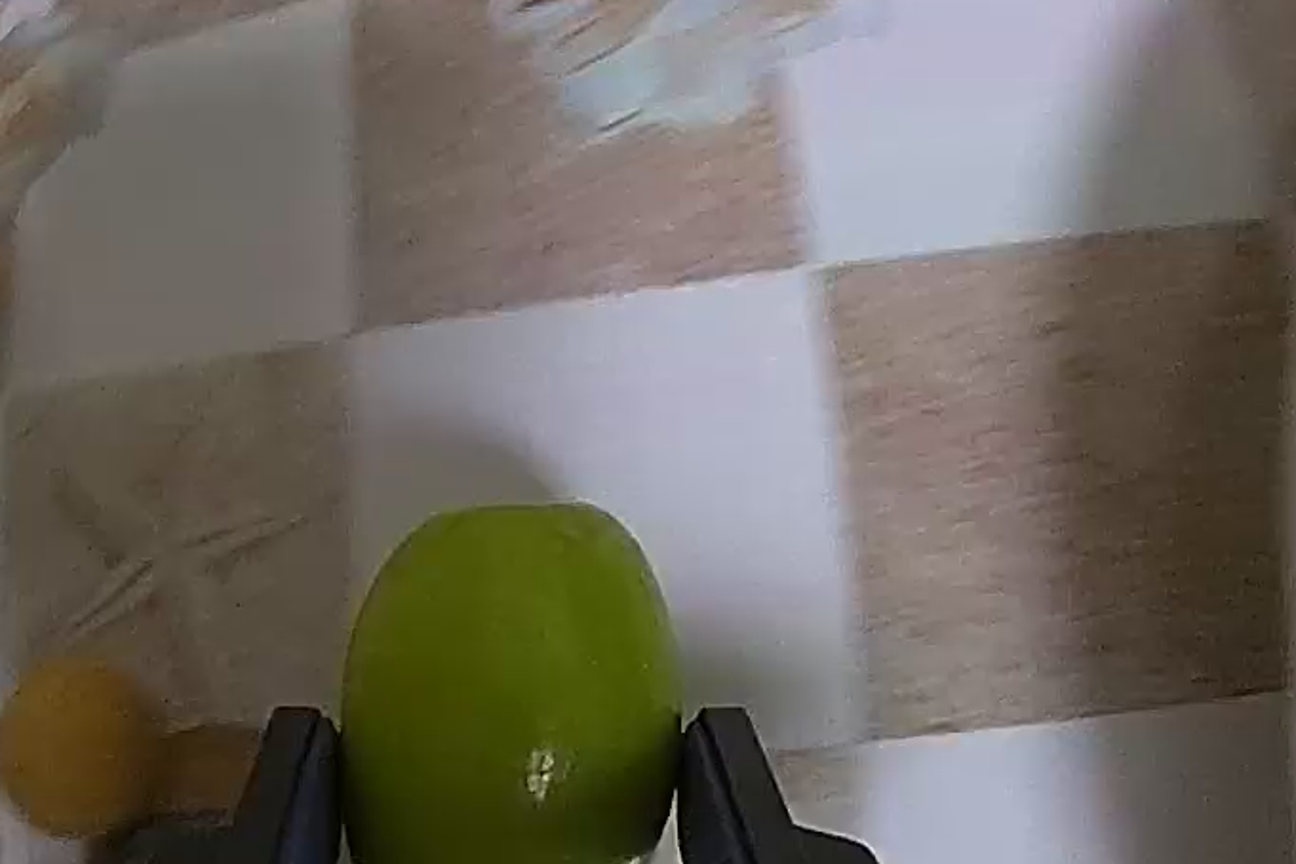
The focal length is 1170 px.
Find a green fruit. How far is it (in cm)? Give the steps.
Location: (507, 667)
Edges: (344, 758), (675, 751)
Size in the image = √((675 − 344)² + (758 − 751)²) = 331 px
True size ≈ 3.1 cm
Depth = focal length × true size ÷ size in the image = 1170 × 3.1 ÷ 331 = 11.0 cm
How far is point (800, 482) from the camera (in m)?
0.142
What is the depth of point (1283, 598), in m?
0.119
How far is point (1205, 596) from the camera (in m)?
0.123
